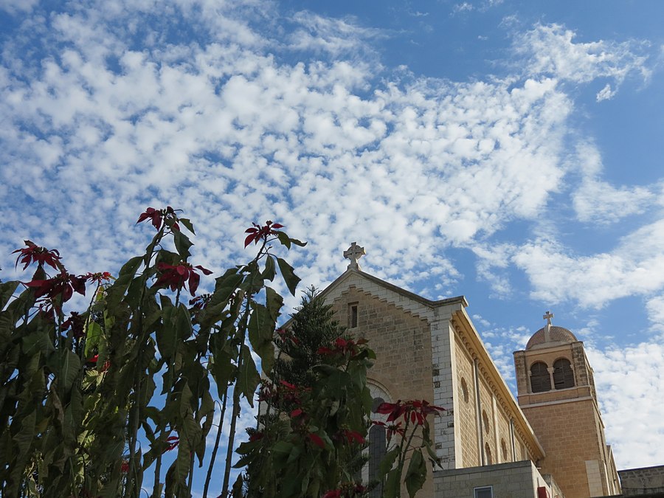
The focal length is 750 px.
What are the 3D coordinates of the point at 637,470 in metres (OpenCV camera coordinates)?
(14.67, 10.64, 35.84)

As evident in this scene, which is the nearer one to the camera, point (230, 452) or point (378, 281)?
point (230, 452)

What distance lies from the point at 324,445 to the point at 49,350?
6.69ft

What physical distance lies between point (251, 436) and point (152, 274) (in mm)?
1872

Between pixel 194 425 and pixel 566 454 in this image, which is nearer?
pixel 194 425

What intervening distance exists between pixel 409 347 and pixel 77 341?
17.8 metres

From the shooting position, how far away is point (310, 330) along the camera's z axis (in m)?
19.9

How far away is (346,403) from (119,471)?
72.1 inches

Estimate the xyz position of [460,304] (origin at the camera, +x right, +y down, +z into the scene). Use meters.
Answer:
(4.02, 1.73, 23.27)

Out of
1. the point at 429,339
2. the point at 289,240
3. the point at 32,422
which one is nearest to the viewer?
the point at 32,422

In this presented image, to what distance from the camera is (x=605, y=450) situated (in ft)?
135

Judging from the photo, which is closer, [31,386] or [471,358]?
[31,386]

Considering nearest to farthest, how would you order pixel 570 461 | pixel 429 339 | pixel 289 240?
pixel 289 240
pixel 429 339
pixel 570 461

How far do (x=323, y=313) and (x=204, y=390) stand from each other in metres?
15.4

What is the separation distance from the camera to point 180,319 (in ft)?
16.7

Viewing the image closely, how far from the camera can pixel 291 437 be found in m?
5.64

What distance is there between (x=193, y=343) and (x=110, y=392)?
2.37 ft

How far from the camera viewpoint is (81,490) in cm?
596

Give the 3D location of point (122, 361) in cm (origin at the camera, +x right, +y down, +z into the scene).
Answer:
(-152, 82, 542)

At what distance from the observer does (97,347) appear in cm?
679

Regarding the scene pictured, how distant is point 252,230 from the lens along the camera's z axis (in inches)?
236

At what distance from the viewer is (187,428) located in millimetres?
4867

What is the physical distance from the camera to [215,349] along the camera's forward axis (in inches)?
205
